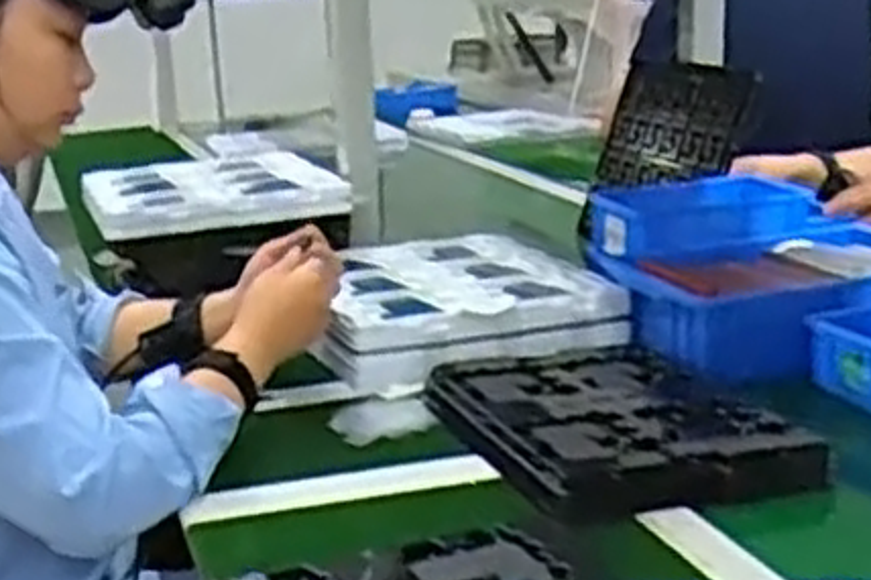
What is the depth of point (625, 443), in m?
1.083
